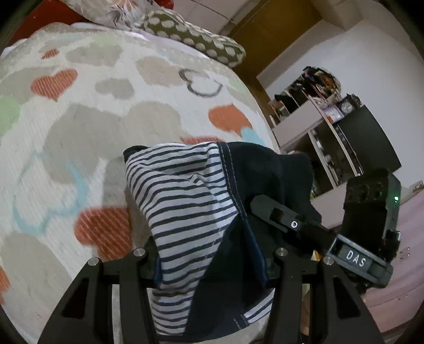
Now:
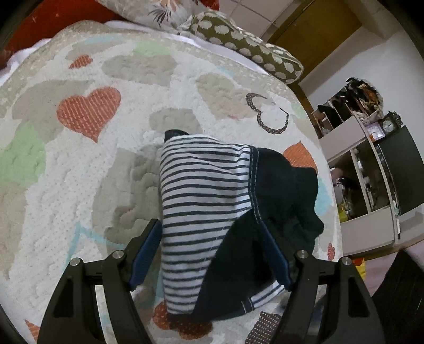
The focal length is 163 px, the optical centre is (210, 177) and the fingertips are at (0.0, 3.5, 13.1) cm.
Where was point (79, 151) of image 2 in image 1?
[44, 107]
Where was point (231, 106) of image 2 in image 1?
[164, 77]
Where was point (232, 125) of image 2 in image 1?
[162, 90]
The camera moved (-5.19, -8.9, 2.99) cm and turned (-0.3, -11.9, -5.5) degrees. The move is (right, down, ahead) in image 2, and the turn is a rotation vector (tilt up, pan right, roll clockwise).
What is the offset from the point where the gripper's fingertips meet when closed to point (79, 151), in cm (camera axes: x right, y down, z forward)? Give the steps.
Match in image 1: (44, 107)
Lens distortion: too large to triangulate
Depth by eye ≈ 12.8 cm
Right of the camera ≈ -13.6 cm
Down from the camera ≈ -2.8 cm
From the fingertips = (right, down, depth) − fingertips = (-13.6, -2.8, 12.8) − (0.0, 3.5, 13.1) = (-13.6, -6.3, -0.3) cm
If I closed now, would that point be between the fingertips? no
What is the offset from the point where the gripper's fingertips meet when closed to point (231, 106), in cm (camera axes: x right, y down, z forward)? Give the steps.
Match in image 1: (164, 77)
Lens distortion: too large to triangulate
Depth by eye ≈ 25.9 cm
Right of the camera ≈ 3.6 cm
Down from the camera ≈ -12.3 cm
From the fingertips = (right, down, depth) − fingertips = (3.6, -12.3, 25.9) − (0.0, 3.5, 13.1) = (3.6, -15.8, 12.8) cm
If I closed now, would that point be between the fingertips? no
